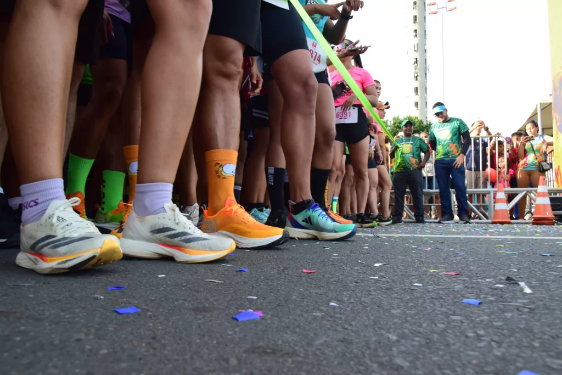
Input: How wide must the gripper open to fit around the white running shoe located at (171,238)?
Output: roughly 11 cm
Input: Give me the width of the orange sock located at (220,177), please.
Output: roughly 7 cm
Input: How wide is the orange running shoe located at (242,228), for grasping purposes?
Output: roughly 9 cm
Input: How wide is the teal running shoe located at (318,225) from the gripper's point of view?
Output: roughly 11 cm
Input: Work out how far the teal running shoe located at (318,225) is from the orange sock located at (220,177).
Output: roughly 46 cm
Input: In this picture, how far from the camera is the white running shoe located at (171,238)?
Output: roughly 170 cm
